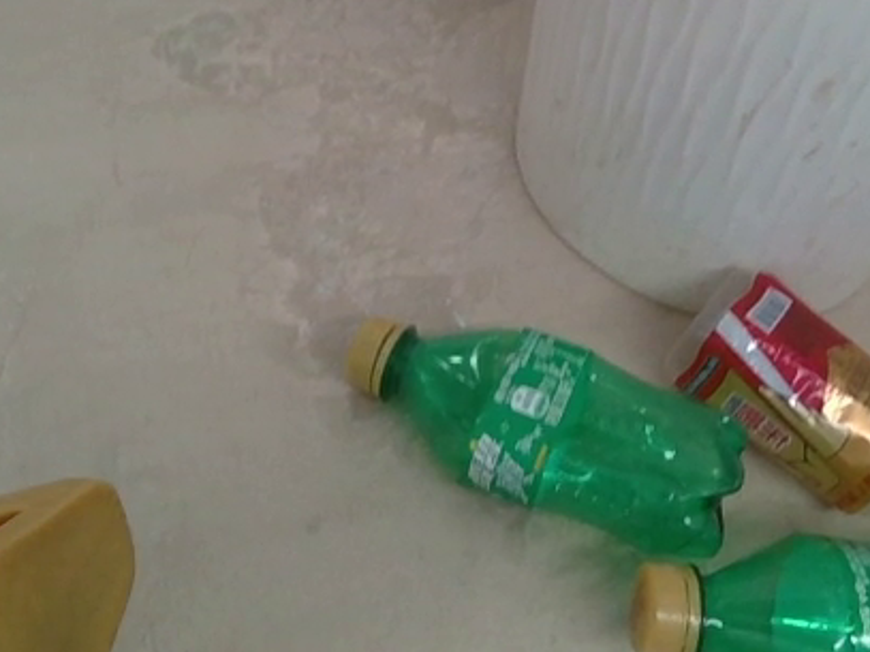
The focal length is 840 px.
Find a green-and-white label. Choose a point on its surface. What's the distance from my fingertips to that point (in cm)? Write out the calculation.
Where the fingertips would meet: pixel (535, 510), depth ≈ 9.4 cm
Green-and-white label: pixel (533, 398), depth ≈ 32.0 cm
Ahead = object depth − fingertip depth = 32.0 − 9.4 = 22.6 cm
Right of the fingertips ≈ 0.1 cm
Down from the fingertips ≈ 3.9 cm
Total distance = √(ahead² + right² + down²) = √(22.6² + 0.1² + 3.9²) = 22.9 cm
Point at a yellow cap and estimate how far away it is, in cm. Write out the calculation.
Position in the image: (667, 606)
Edges: (631, 614), (700, 614)
Apparent span = 700 − 631 = 69 px
Actual span ≈ 2.2 cm
Depth = focal length × actual span ÷ apparent span = 840 × 2.2 ÷ 69 = 26.8 cm
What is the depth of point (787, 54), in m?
0.293
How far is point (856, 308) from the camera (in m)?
0.440
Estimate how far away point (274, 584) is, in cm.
29.1
